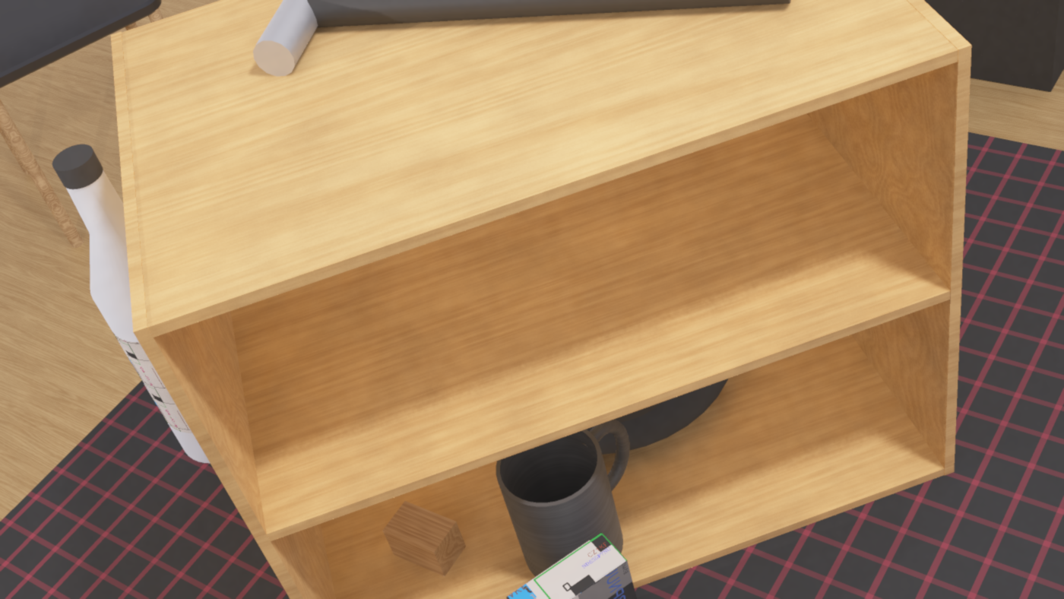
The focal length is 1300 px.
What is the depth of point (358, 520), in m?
1.016
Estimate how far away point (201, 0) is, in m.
3.703
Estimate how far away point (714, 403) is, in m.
1.029
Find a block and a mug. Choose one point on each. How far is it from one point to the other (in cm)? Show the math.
Block: pixel (424, 538), depth ≈ 95.1 cm
Mug: pixel (559, 481), depth ≈ 96.1 cm
Difference across the image ≈ 10.7 cm
Depth difference = 96.1 − 95.1 = 1.0 cm
Total distance = √(difference across the image² + depth difference²) = √(10.7² + 1.0²) = 10.7 cm
